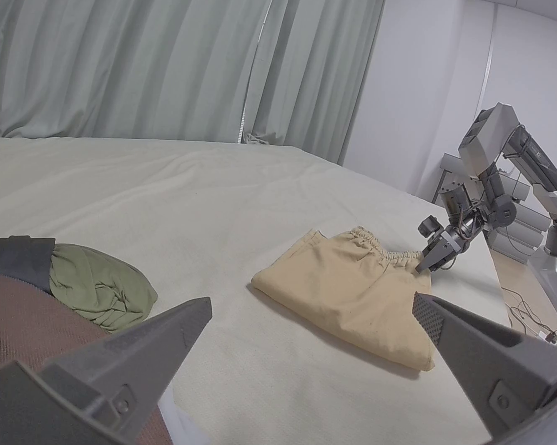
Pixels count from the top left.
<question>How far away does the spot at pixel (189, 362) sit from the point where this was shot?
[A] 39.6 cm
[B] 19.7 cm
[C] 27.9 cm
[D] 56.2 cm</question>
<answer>[B] 19.7 cm</answer>
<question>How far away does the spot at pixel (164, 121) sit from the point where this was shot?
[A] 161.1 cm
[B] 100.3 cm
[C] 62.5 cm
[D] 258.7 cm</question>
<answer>[B] 100.3 cm</answer>
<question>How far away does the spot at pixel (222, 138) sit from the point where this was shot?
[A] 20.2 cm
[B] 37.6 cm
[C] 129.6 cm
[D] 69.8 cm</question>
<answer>[C] 129.6 cm</answer>
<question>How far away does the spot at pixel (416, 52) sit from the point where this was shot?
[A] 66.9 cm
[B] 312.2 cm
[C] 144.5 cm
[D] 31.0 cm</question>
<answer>[C] 144.5 cm</answer>
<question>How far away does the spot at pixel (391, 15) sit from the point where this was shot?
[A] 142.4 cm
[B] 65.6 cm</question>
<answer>[A] 142.4 cm</answer>
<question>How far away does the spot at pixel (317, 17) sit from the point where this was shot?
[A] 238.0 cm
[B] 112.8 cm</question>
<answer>[B] 112.8 cm</answer>
